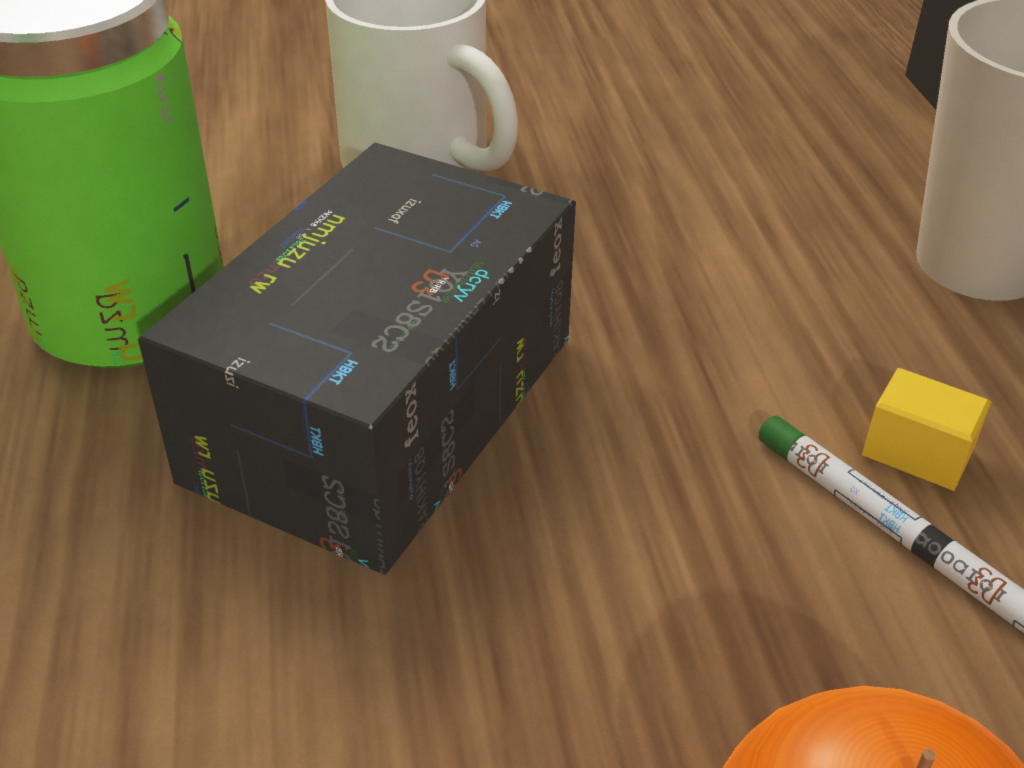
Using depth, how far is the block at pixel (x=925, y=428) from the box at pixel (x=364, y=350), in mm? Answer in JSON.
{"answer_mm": 184}
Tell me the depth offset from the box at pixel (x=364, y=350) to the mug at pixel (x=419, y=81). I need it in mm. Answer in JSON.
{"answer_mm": 146}
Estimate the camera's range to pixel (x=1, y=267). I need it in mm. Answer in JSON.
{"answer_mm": 494}
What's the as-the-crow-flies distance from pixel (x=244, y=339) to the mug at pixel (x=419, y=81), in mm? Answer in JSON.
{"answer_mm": 186}
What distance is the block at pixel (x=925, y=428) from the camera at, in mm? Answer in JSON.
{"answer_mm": 395}
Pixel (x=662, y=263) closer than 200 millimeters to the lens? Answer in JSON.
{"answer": false}
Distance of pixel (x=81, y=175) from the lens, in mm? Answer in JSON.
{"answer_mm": 388}
